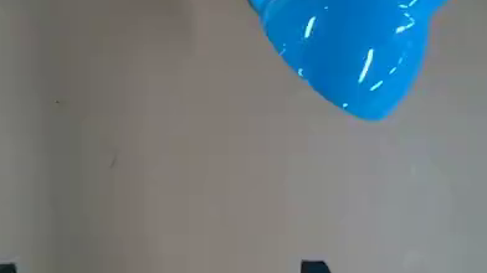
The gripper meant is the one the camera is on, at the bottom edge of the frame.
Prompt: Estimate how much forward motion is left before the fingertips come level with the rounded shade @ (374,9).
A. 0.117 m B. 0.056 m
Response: A

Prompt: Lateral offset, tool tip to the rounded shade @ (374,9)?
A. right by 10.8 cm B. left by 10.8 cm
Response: A

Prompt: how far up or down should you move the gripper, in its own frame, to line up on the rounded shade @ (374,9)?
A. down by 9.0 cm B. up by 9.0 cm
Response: B

